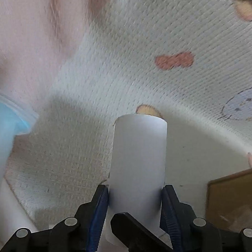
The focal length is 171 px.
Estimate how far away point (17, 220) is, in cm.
12.5
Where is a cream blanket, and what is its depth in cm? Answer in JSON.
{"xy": [183, 86], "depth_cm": 28.6}
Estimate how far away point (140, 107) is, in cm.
28.3
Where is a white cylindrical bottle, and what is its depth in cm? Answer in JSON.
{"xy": [138, 156], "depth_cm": 11.8}
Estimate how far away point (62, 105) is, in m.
0.217
